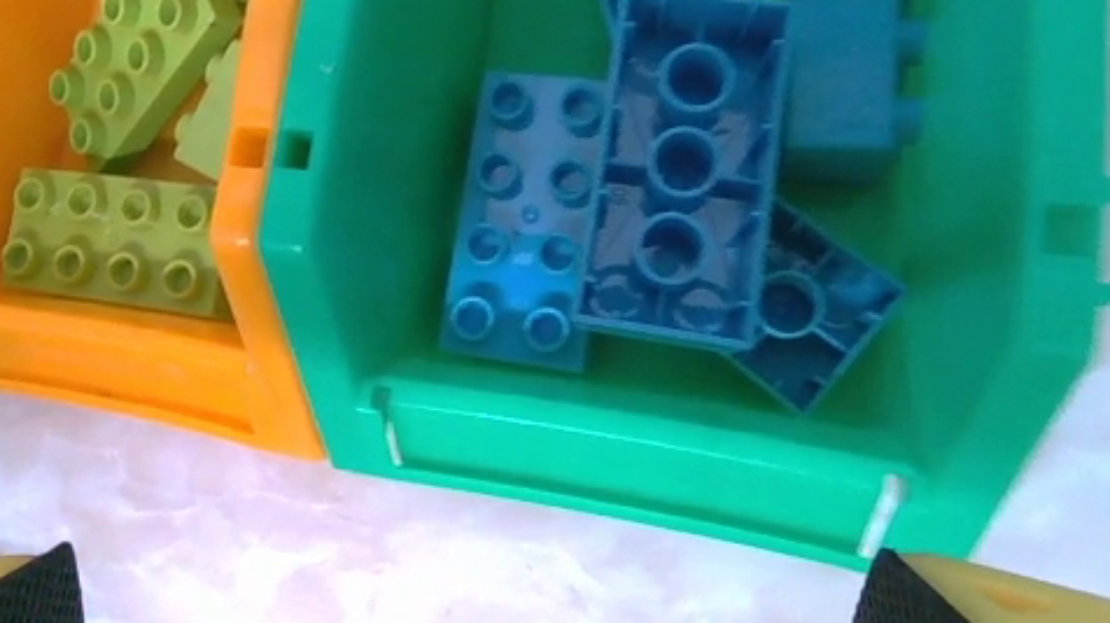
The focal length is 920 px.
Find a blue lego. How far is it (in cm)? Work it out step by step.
Position in the image: (684, 199)
Edge pixels: (606, 156), (774, 179)
Span in pixels = √((774 − 606)² + (179 − 156)²) = 170 px
Actual span ≈ 3.1 cm
Depth = focal length × actual span / span in pixels = 920 × 3.1 / 170 = 16.8 cm
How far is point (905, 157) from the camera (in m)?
0.184
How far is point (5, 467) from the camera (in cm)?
25.6
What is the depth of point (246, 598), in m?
0.230
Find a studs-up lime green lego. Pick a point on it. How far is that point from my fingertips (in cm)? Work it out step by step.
Where the fingertips would meet: at (466, 601), depth ≈ 9.3 cm
Studs-up lime green lego: at (171, 17), depth ≈ 22.0 cm
Ahead = object depth − fingertip depth = 22.0 − 9.3 = 12.7 cm
Right of the fingertips ≈ -7.0 cm
Down from the fingertips ≈ -9.2 cm
Straight-line distance = √(ahead² + right² + down²) = √(12.7² + (-7.0)² + (-9.2)²) = 17.2 cm
